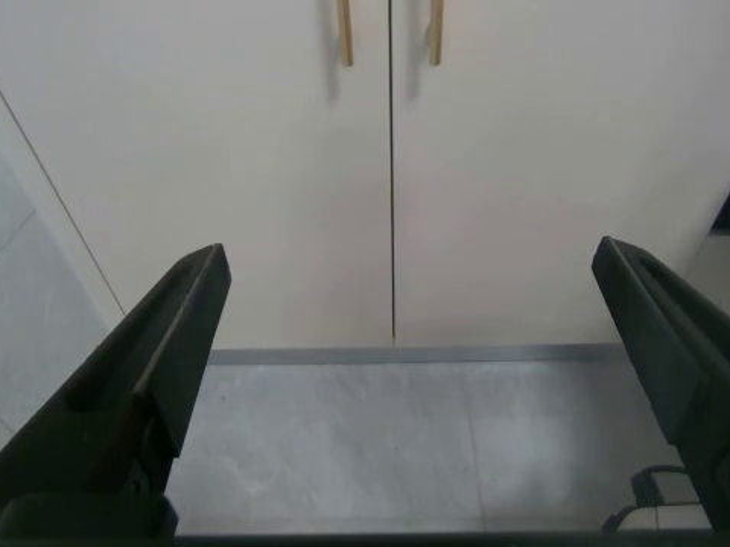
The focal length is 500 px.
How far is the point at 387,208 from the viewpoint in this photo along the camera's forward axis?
615mm

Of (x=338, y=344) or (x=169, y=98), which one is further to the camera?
(x=338, y=344)

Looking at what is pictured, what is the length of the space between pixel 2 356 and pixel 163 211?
245 millimetres

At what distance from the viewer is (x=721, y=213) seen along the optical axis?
2.021 ft

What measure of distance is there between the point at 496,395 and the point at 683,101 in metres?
0.559

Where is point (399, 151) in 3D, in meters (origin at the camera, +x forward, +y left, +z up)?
(0.557, -0.039, 0.138)

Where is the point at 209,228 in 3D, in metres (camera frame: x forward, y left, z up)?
(0.642, 0.201, 0.058)

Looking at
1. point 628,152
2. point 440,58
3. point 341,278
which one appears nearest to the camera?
point 440,58

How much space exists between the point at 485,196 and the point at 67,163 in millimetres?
493

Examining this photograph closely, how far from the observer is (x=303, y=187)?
0.593 metres

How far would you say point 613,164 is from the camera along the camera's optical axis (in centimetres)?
56.1

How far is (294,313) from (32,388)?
13.72 inches

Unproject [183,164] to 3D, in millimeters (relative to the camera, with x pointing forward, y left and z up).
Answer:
(575, 209, 126)

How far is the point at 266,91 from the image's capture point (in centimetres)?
51.0

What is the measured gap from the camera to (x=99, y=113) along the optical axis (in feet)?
1.742

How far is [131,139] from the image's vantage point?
0.552 metres

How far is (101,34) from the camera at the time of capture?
47.3 cm

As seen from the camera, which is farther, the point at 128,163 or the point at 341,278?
the point at 341,278

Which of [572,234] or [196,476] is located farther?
[196,476]

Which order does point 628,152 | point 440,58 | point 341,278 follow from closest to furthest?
point 440,58, point 628,152, point 341,278

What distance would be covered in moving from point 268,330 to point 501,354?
43.6cm

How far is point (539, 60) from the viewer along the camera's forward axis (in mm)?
479

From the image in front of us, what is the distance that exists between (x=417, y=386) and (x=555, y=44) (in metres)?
0.618
